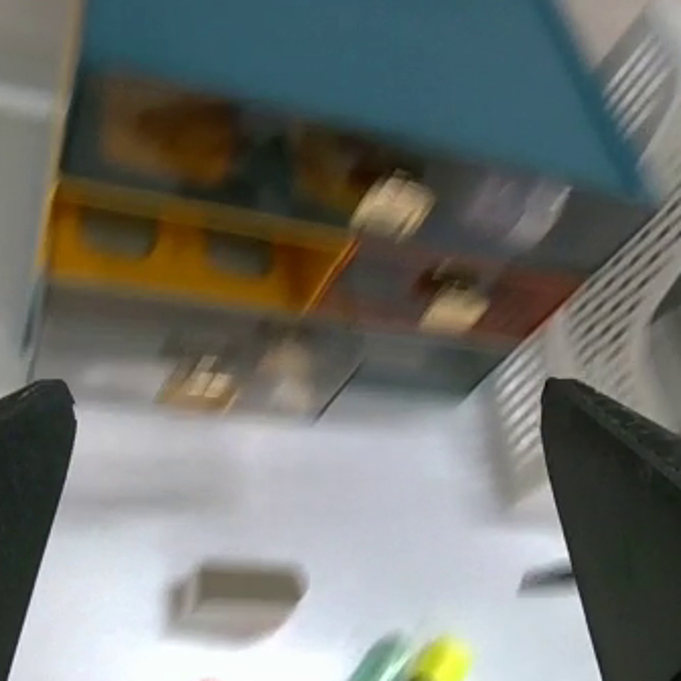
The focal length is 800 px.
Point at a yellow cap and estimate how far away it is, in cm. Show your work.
Location: (440, 667)
Opposite edges: (418, 655), (462, 680)
Size in the image = sqrt((462 - 418)**2 + (680 - 655)**2) = 51 px
Actual size ~ 2.9 cm
Distance from the camera = focal length * actual size / size in the image = 800 * 2.9 / 51 = 45.5 cm
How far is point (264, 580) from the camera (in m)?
0.43
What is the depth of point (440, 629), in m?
0.50
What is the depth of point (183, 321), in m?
0.49
